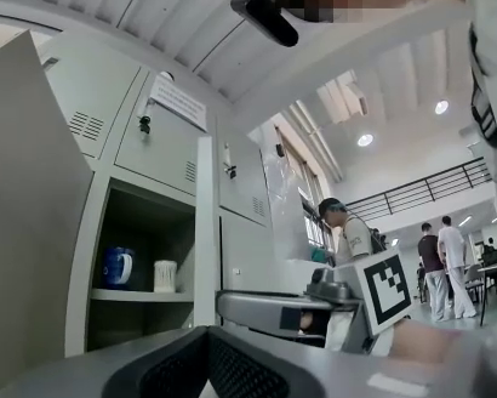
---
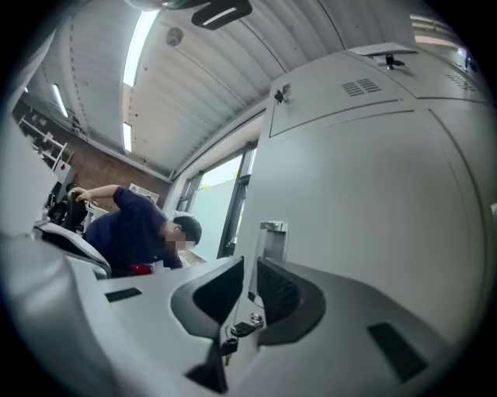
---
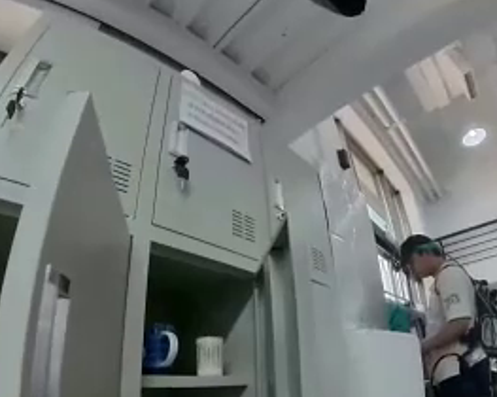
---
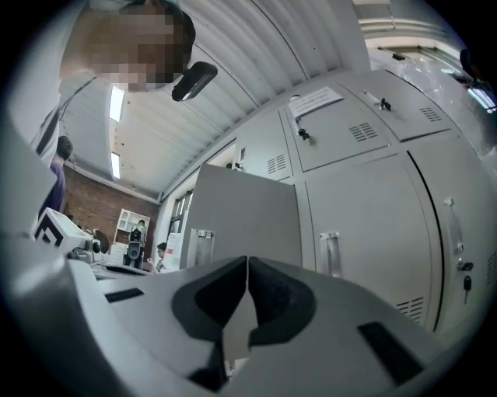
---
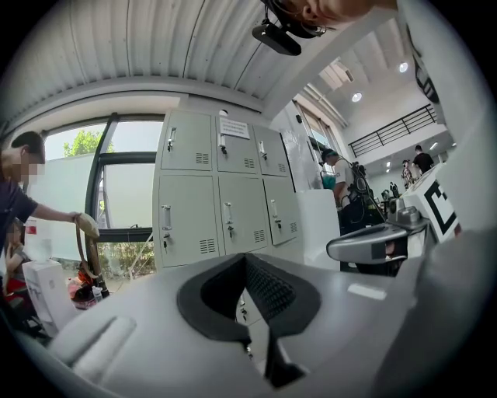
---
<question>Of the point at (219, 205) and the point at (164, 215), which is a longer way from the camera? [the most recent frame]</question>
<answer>the point at (219, 205)</answer>
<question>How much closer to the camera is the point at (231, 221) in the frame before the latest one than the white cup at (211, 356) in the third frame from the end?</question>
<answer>247 millimetres</answer>
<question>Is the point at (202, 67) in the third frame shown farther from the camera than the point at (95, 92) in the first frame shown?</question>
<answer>yep</answer>
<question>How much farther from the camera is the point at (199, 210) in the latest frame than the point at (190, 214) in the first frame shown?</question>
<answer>69 millimetres</answer>
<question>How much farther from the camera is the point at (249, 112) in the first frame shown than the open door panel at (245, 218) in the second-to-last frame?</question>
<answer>1563 millimetres</answer>
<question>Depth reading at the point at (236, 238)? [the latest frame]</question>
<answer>583 millimetres</answer>
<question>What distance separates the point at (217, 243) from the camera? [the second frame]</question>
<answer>1438 millimetres</answer>
